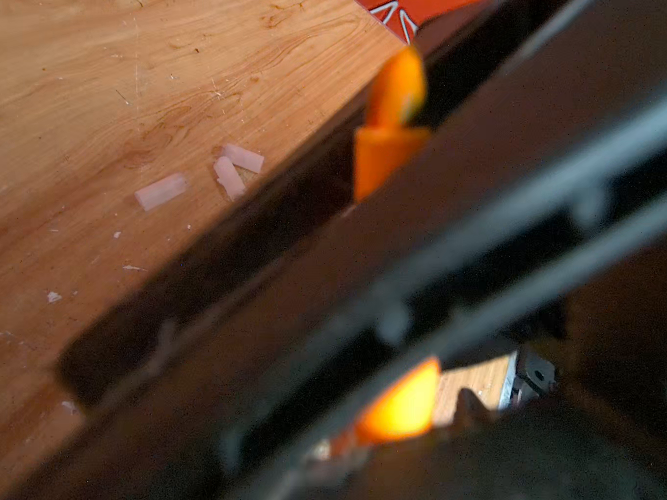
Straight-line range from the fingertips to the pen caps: 22.2 cm.
